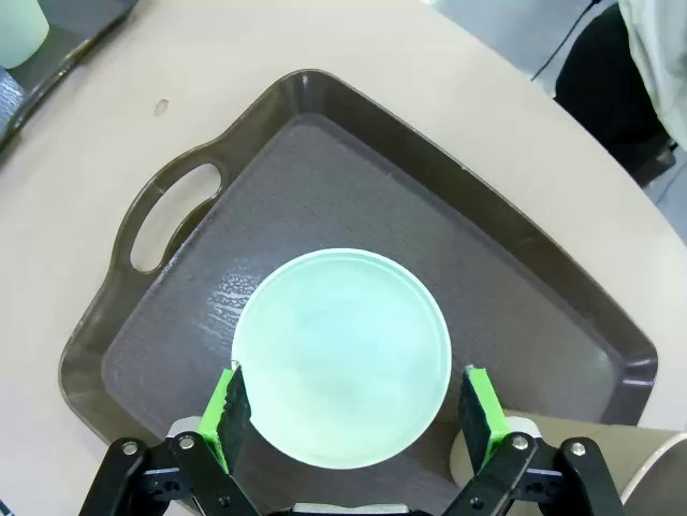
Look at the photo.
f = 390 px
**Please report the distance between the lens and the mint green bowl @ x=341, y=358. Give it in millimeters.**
193mm

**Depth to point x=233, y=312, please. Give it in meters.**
0.237m

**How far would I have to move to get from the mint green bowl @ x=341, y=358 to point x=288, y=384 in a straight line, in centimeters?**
3.0cm

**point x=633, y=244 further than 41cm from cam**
no

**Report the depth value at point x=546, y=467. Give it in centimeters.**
8.3cm

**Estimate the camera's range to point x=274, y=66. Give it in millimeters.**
271mm

